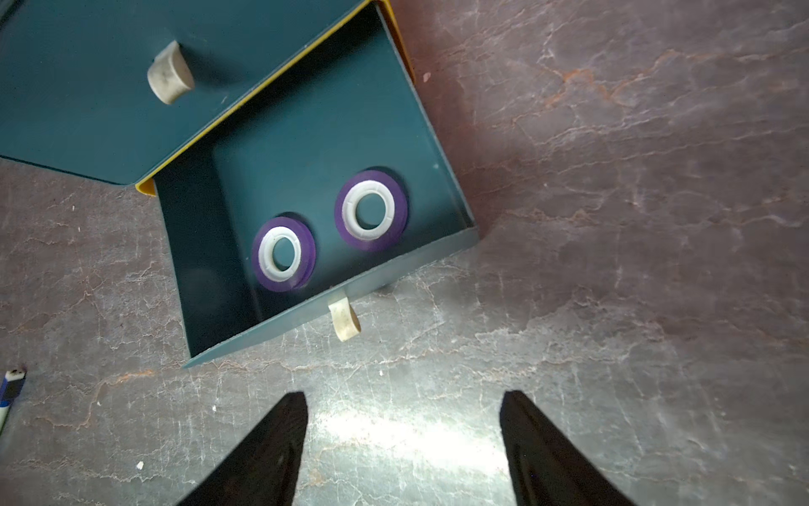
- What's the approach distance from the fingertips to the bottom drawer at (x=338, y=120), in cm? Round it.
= 18
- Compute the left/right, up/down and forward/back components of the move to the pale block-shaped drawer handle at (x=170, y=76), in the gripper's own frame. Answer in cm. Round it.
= 9 left, then 9 up, then 7 forward
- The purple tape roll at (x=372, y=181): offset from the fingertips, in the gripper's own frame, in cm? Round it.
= 2 left, then 4 up, then 14 forward
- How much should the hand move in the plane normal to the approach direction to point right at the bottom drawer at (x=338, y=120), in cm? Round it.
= 5 left, then 7 up
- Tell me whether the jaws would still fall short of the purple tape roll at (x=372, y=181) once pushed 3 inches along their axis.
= Yes.
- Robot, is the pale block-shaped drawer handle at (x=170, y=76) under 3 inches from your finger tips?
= No.
